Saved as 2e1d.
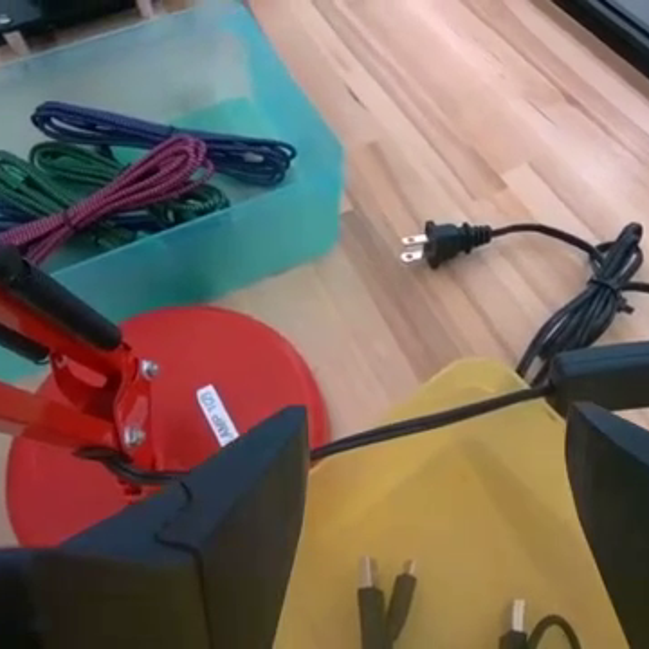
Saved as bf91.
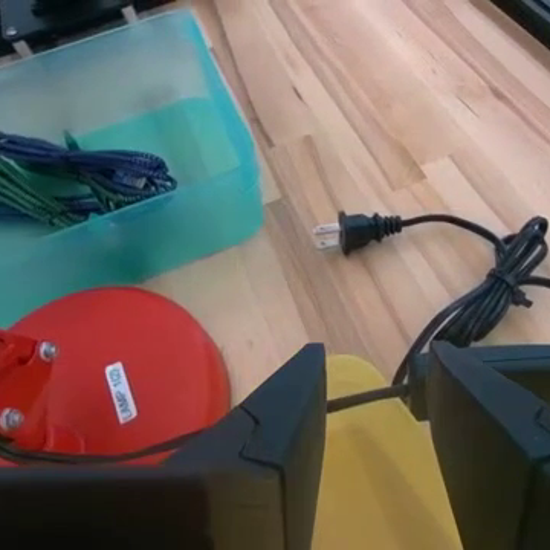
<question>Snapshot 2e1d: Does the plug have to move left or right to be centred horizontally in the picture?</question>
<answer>left</answer>
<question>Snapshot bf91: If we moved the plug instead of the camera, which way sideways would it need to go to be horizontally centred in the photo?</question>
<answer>left</answer>
